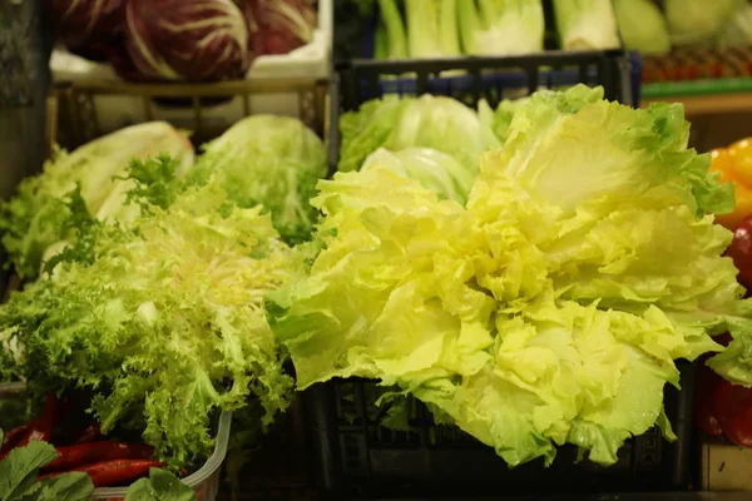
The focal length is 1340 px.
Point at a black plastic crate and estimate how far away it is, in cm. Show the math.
Position in the image: (480, 80)
Edges: (332, 95), (641, 65)
Apparent span = sqrt((641 - 332)**2 + (95 - 65)**2) = 310 px
Physical span ~ 36.6 cm
Depth = focal length * physical span / apparent span = 1340 * 36.6 / 310 = 158.2 cm
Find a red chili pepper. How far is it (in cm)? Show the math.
Position in the image: (114, 471)
Edges: (40, 477), (163, 465)
Apparent span = sqrt((163 - 40)**2 + (477 - 465)**2) = 124 px
Physical span ~ 10.4 cm
Depth = focal length * physical span / apparent span = 1340 * 10.4 / 124 = 112.4 cm
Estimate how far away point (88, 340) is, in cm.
112.0
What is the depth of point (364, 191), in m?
1.158
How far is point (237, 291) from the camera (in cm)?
118.4
